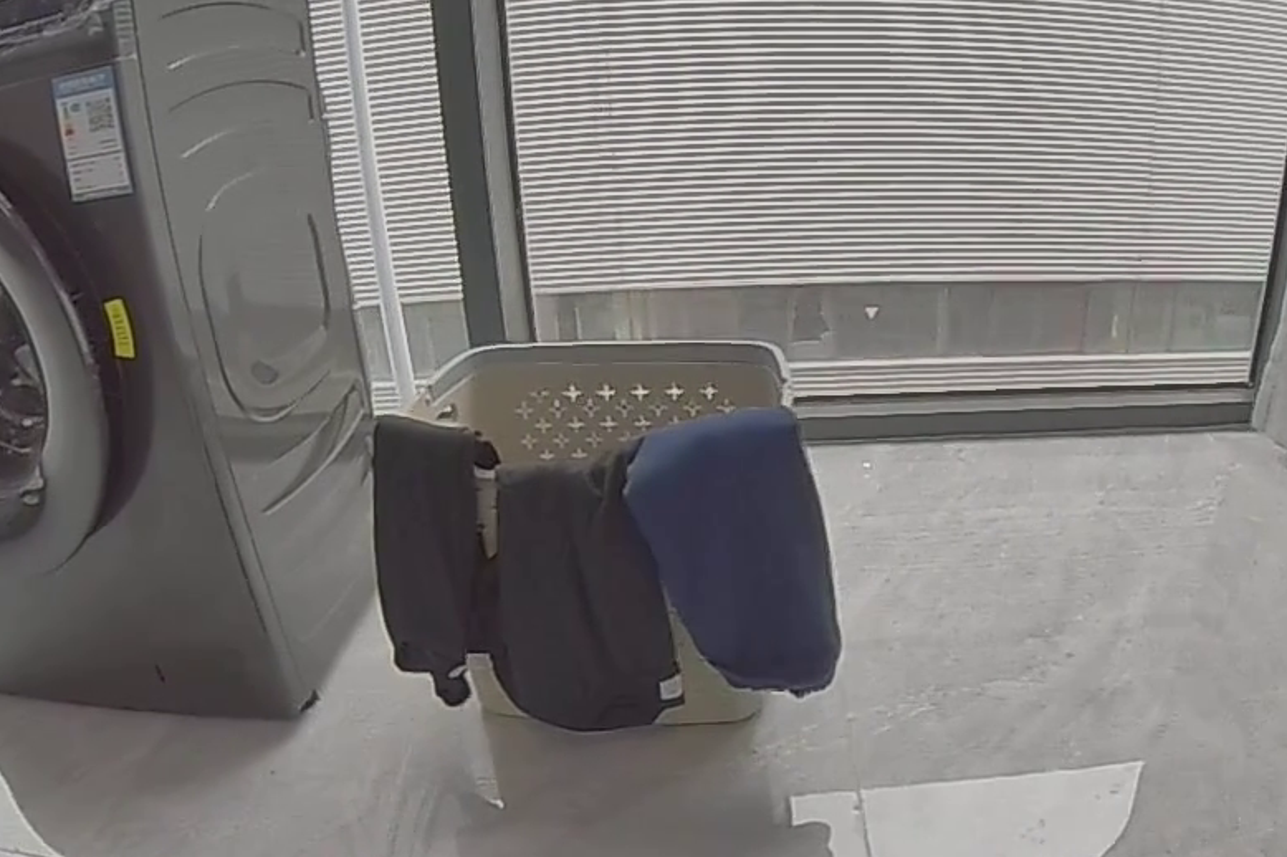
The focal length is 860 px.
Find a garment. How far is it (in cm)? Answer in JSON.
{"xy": [730, 513], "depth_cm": 72.4}
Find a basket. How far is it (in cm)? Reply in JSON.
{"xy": [543, 397], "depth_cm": 98.4}
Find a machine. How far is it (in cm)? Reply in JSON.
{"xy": [47, 177], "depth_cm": 60.3}
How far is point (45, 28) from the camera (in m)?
0.541
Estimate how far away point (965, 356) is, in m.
1.579
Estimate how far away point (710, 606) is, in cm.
74.0
